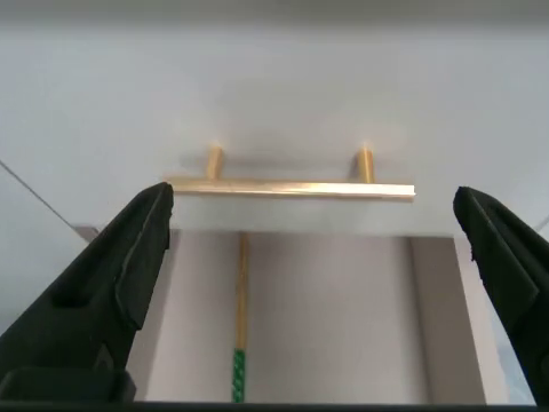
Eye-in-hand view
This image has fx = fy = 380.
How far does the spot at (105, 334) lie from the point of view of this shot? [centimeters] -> It's about 8 cm away.
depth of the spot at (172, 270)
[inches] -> Estimated at 20 in.
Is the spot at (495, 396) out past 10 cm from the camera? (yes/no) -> yes
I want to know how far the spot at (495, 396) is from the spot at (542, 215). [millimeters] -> About 159 mm, straight-line.
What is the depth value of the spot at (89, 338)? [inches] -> About 3 in.
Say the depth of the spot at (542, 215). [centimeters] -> It's about 29 cm away.
